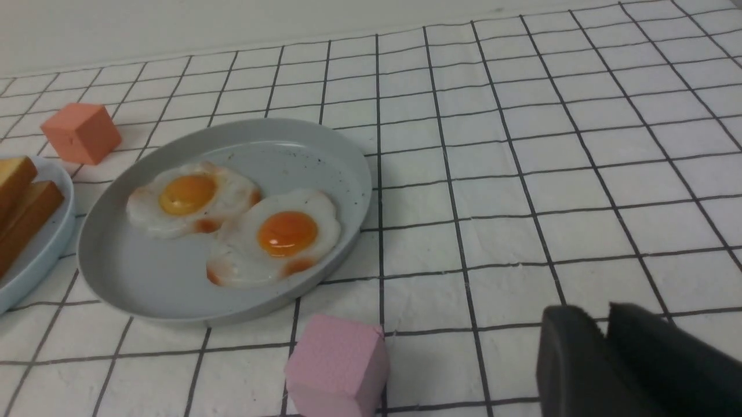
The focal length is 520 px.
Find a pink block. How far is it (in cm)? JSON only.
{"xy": [336, 371], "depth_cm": 22.3}
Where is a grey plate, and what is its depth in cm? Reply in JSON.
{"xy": [142, 271], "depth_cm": 32.6}
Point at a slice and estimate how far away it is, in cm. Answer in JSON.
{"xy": [39, 201], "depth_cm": 36.8}
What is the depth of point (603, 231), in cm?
30.3
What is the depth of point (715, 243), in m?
0.287
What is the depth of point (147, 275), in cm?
32.3
